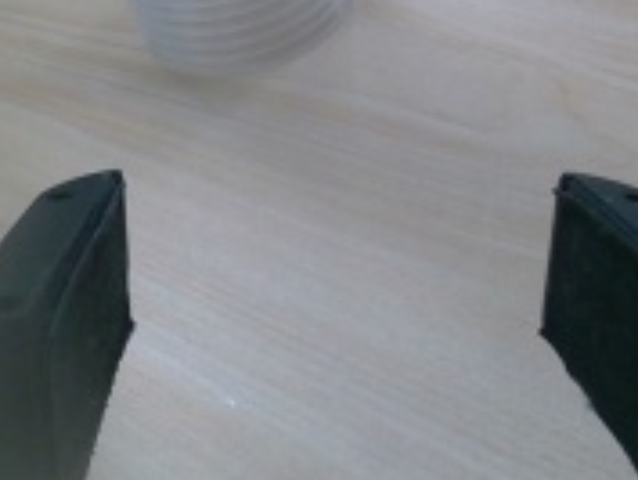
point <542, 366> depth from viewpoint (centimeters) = 16
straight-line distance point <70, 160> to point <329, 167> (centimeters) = 8
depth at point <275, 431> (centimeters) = 16
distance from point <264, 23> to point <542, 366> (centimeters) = 12
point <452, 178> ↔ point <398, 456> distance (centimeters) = 7
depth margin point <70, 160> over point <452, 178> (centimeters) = 3
